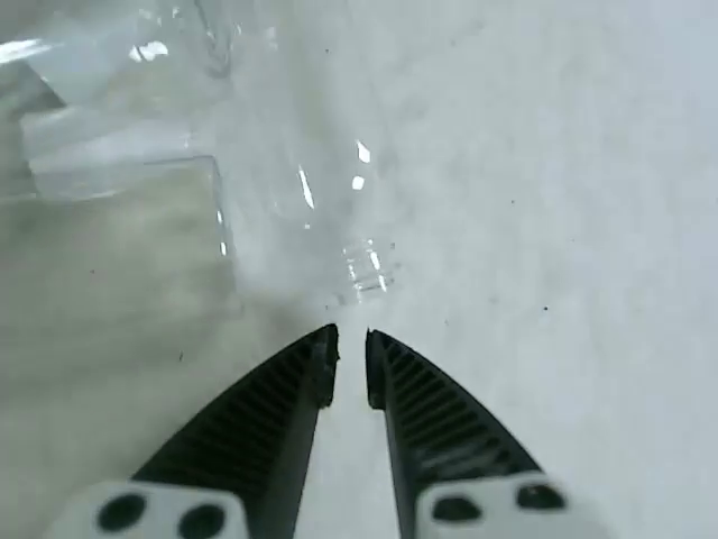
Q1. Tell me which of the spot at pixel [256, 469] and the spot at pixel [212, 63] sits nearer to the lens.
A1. the spot at pixel [256, 469]

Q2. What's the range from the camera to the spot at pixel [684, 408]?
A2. approximately 18.6 cm

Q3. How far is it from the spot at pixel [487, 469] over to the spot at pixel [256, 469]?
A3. approximately 3.9 cm

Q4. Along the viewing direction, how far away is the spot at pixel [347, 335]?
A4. approximately 16.2 cm

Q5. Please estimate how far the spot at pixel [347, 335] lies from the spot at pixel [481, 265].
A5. approximately 5.4 cm

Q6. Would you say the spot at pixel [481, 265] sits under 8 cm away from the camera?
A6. no

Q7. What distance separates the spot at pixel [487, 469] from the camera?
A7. approximately 8.6 cm

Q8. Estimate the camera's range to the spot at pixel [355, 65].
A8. approximately 17.8 cm

